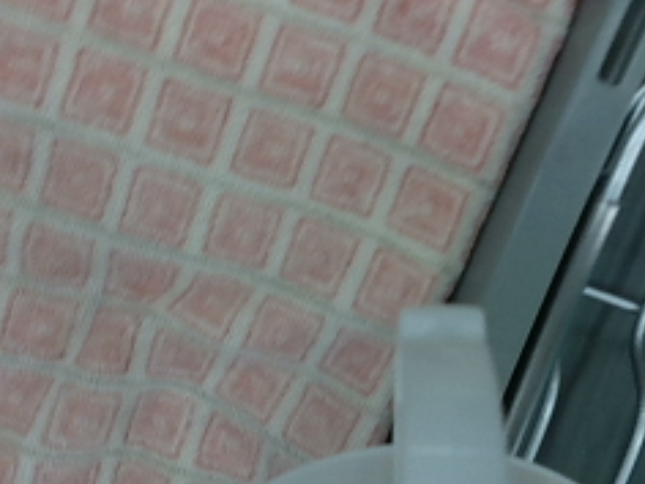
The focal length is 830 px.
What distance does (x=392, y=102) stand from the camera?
0.708 feet

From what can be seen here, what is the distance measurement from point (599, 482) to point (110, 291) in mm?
194

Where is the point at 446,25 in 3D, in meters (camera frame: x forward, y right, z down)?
(0.209, 0.031, -0.054)

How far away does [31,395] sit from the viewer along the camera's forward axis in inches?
9.42

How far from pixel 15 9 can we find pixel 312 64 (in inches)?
2.94

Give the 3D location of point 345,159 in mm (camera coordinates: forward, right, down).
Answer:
(221, 6, -22)

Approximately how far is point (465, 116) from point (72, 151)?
102mm

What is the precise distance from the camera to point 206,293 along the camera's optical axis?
0.755ft

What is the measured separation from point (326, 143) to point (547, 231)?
0.062 m

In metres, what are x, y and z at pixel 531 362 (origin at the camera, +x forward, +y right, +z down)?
(0.210, 0.053, 0.031)

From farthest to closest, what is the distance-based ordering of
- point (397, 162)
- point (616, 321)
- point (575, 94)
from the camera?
point (616, 321) > point (397, 162) > point (575, 94)

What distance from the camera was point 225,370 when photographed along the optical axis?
0.775 feet

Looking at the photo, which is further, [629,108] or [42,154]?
[42,154]

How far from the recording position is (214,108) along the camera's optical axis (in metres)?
0.220

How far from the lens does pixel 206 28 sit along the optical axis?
8.47 inches

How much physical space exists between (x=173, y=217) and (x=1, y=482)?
0.092m

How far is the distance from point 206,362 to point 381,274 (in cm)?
5.6

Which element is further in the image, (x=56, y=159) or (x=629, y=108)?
(x=56, y=159)

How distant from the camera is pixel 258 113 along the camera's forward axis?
220 mm

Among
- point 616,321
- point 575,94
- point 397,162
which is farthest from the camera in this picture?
point 616,321

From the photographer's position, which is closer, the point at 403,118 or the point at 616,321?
the point at 403,118

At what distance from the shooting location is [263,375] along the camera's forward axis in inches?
9.26

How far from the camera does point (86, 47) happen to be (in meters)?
0.217
